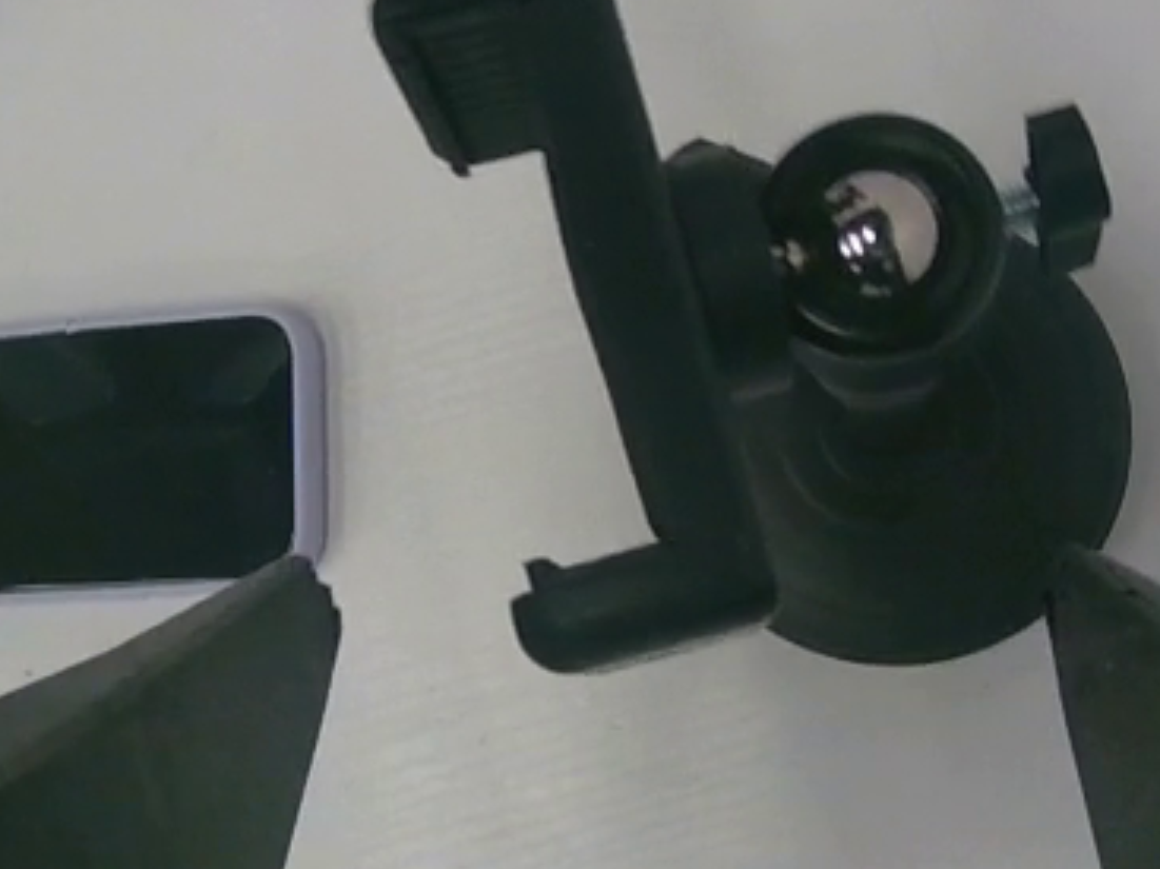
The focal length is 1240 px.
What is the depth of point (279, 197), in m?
0.340
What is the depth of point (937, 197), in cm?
13.1
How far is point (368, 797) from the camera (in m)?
0.316
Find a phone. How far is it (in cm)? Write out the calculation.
Location: (124, 453)
Edges: (53, 330), (71, 589)
Apparent span = sqrt((71 - 53)**2 + (589 - 330)**2) = 260 px
Actual span ~ 7.1 cm
Distance from the camera = focal length * actual span / apparent span = 1240 * 7.1 / 260 = 33.9 cm
